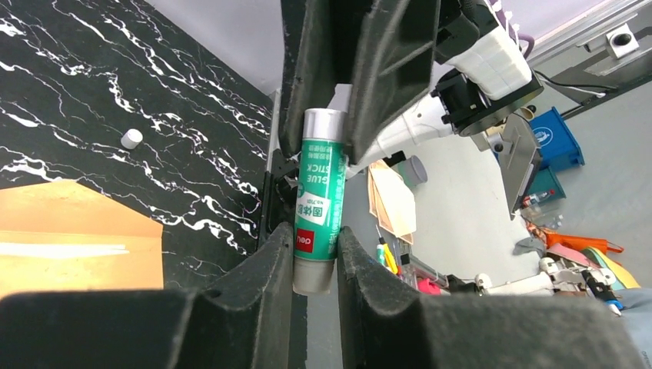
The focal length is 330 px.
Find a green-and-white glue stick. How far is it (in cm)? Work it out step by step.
Position in the image: (322, 167)
Edge pixels: (311, 293), (328, 109)
Size in pixels = sqrt((328 - 311)^2 + (293 - 109)^2) = 185 px
Real size ≈ 7.3 cm
Distance from the camera = focal length * real size / size in pixels = 330 * 7.3 / 185 = 13.0 cm
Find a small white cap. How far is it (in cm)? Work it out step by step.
Position in the image: (313, 272)
Edge pixels: (311, 294), (314, 260)
Size in pixels = sqrt((314 - 311)^2 + (294 - 260)^2) = 34 px
Real size ≈ 1.4 cm
Distance from the camera = focal length * real size / size in pixels = 330 * 1.4 / 34 = 13.6 cm
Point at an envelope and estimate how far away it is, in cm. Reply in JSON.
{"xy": [80, 244], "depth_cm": 35.8}
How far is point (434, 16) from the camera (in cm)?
15.5
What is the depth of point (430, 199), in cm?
280.0
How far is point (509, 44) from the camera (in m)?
0.35
